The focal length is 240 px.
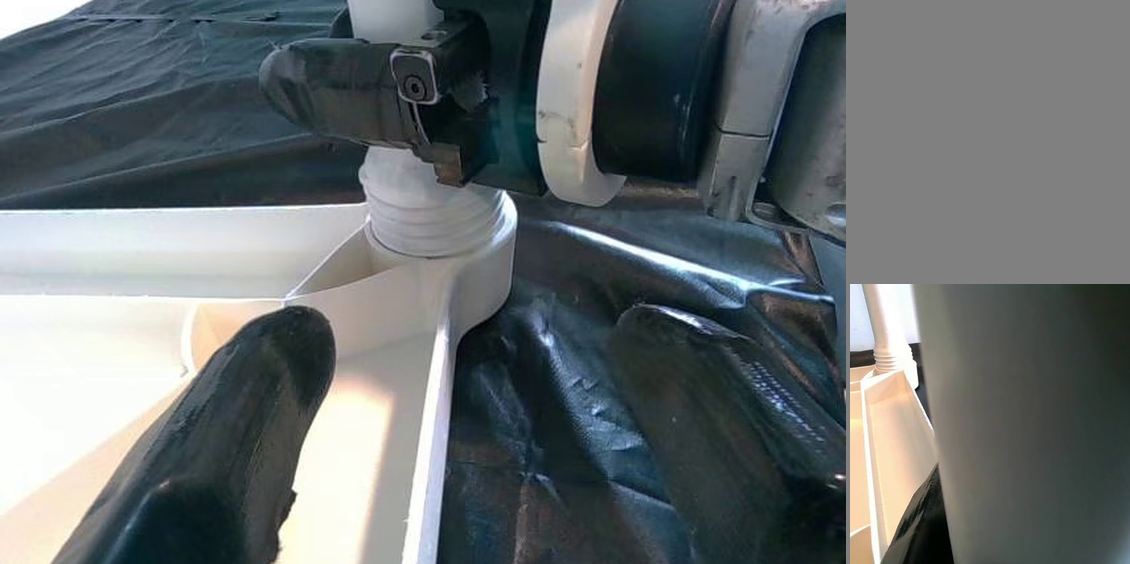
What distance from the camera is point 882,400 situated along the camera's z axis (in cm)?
30.6

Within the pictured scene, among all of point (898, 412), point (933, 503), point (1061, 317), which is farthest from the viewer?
point (898, 412)

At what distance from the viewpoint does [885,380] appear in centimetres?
29.9

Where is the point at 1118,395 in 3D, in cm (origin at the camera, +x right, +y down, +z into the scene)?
(2.7, -0.6, 4.8)

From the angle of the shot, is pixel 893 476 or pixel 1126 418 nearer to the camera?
pixel 1126 418

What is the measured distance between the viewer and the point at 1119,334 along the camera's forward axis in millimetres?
45

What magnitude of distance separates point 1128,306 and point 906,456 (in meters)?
0.204

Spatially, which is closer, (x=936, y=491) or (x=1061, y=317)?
(x=1061, y=317)

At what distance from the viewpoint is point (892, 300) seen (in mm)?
289

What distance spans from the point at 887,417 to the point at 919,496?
23.5cm

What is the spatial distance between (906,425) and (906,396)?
6.4 cm

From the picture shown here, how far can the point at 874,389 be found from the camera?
292mm

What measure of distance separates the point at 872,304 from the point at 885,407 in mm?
122

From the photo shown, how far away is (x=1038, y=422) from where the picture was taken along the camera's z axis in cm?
5.2

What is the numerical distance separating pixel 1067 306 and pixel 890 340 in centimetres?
30.7

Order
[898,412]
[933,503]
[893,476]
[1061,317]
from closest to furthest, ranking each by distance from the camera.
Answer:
[1061,317] < [933,503] < [893,476] < [898,412]

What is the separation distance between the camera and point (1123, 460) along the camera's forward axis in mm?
52

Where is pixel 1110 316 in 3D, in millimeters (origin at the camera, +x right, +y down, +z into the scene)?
(23, -21, 44)

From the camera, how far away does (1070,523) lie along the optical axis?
0.060 meters

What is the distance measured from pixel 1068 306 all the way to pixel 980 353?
0.88 inches

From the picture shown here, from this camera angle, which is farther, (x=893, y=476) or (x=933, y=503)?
(x=893, y=476)

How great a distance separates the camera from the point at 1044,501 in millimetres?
58

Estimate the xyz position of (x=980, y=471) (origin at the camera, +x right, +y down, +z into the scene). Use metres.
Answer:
(-0.002, 0.012, 0.060)
